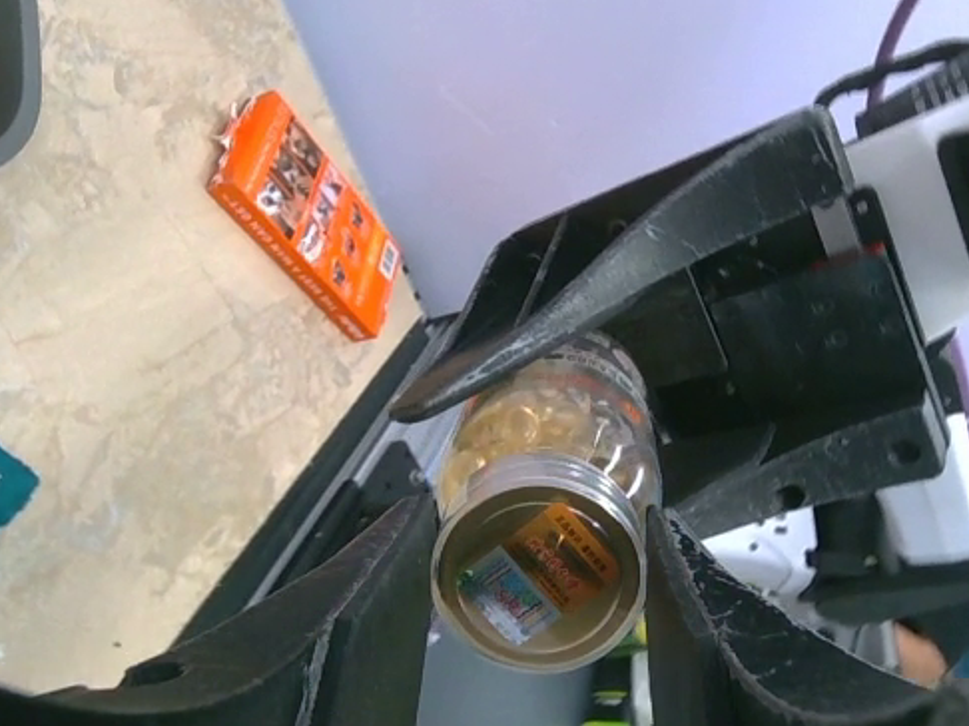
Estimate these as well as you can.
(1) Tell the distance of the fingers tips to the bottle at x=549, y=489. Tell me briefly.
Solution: The bottle at x=549, y=489 is located 13 mm from the end effector's fingertips.
